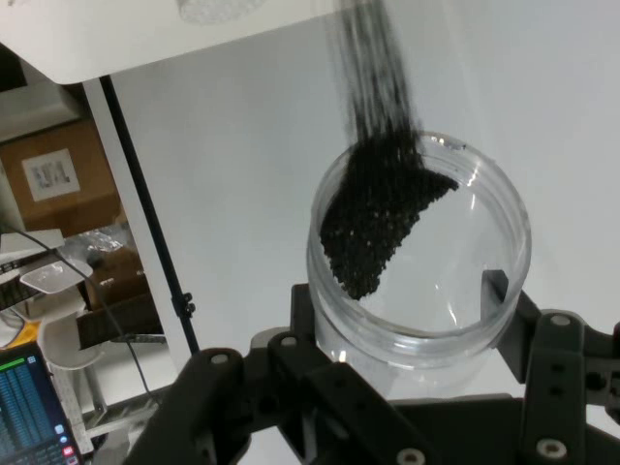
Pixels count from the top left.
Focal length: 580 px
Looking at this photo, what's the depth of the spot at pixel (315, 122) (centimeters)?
116.9 cm

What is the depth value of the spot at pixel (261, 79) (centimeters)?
116.2 cm

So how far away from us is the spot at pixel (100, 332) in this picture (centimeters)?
186.7 cm

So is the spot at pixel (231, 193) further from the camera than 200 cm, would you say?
No

